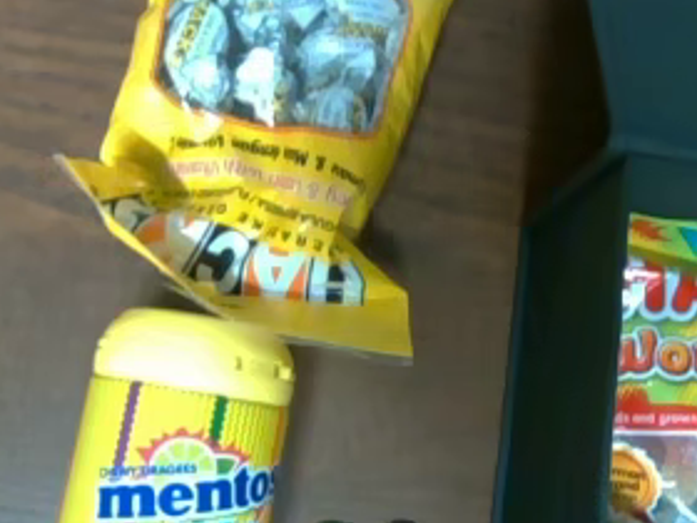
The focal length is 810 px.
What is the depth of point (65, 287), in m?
0.266
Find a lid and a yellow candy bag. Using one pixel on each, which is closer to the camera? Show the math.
Lid: at (195, 352), depth ≈ 21.1 cm
Yellow candy bag: at (290, 26), depth ≈ 25.6 cm
Depths: 21.1 < 25.6
Answer: lid
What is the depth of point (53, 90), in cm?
27.8
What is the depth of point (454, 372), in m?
0.274
